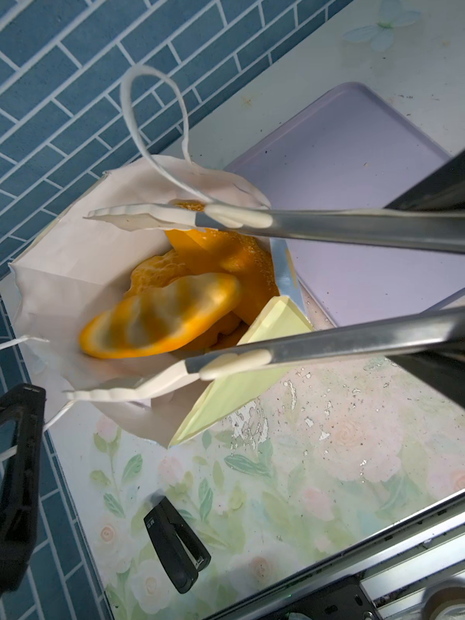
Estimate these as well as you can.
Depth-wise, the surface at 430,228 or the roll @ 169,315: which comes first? the surface at 430,228
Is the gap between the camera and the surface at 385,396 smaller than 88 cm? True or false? true
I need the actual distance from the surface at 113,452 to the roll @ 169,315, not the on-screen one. 40.7 cm
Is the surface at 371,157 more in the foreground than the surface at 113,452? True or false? true
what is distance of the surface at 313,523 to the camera 38.4 cm
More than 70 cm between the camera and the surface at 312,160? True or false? false
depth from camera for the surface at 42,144 44.0 cm
